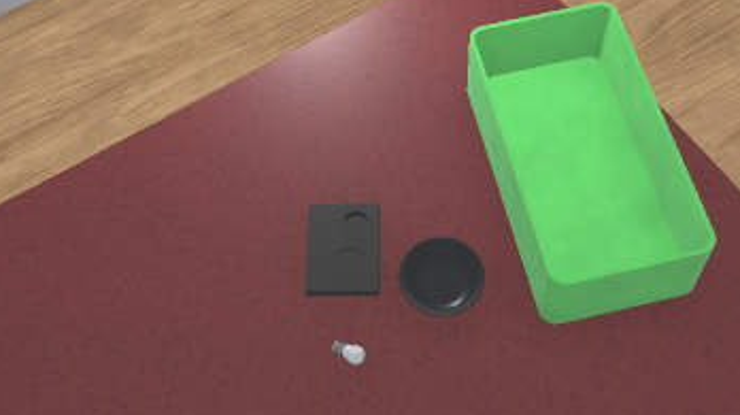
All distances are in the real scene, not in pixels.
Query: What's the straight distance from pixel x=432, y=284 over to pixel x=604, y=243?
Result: about 192mm
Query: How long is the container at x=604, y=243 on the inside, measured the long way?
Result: about 309mm
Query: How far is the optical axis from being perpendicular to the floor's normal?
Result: about 62°
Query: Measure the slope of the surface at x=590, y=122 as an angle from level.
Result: about 0°
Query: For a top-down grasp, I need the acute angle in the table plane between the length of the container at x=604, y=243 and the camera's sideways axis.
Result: about 78°
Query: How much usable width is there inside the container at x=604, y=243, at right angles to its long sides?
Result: about 160mm
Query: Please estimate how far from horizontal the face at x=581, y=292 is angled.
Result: about 89°
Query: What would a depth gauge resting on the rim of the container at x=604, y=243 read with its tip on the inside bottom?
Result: about 97mm
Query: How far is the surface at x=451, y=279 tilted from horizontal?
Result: about 1°
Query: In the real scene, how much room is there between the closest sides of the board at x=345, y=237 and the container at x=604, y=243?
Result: about 134mm
